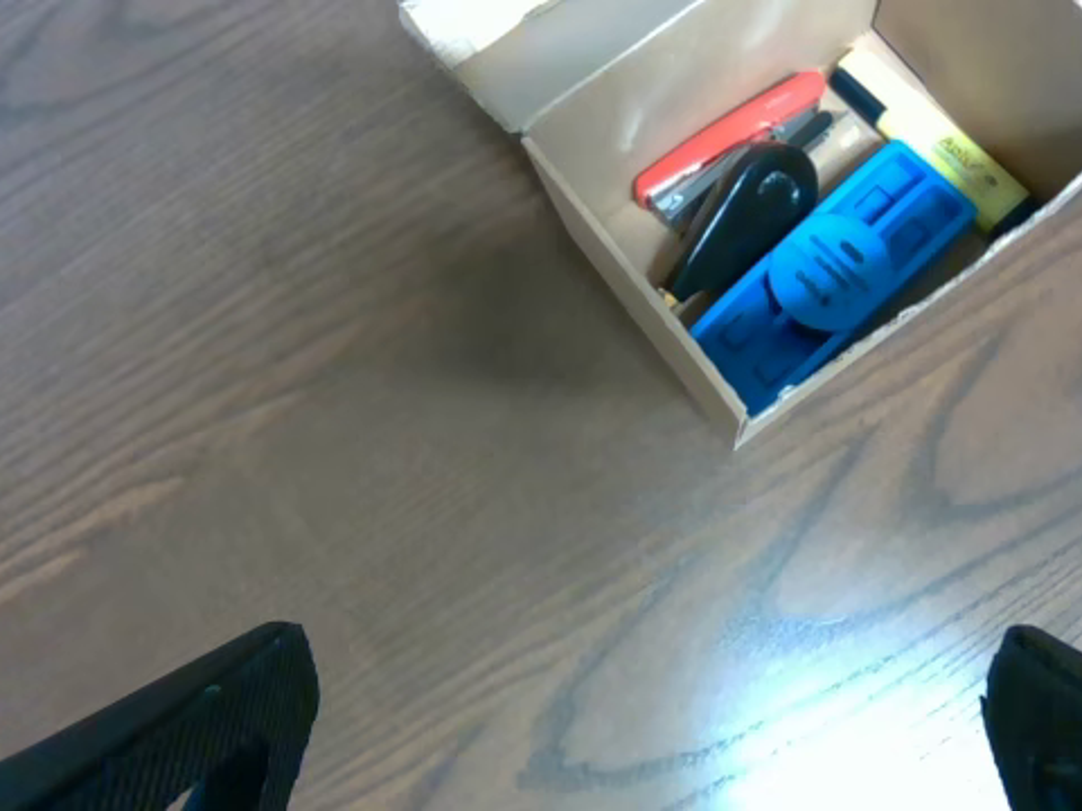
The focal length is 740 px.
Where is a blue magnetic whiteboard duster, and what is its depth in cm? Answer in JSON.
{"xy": [801, 305], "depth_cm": 31.8}
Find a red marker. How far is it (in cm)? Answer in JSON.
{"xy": [796, 93], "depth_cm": 34.5}
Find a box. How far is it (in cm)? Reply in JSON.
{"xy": [600, 77], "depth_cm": 26.7}
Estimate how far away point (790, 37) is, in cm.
32.8
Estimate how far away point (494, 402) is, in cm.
35.4
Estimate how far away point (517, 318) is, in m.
0.36
